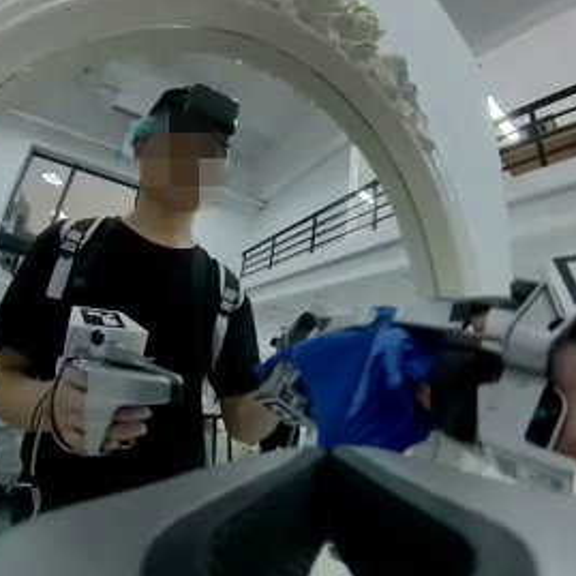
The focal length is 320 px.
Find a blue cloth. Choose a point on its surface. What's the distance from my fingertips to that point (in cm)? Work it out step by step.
Where the fingertips would meet: pixel (341, 435), depth ~ 11.0 cm
Blue cloth: pixel (360, 375), depth ~ 23.8 cm
Ahead = object depth - fingertip depth = 23.8 - 11.0 = 12.8 cm
Right of the fingertips ~ 2.3 cm
Down from the fingertips ~ 1.4 cm
Straight-line distance = sqrt(ahead**2 + right**2 + down**2) = sqrt(12.8**2 + 2.3**2 + 1.4**2) = 13.1 cm
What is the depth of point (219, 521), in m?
0.06
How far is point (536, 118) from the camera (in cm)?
243.5
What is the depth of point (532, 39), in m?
2.37
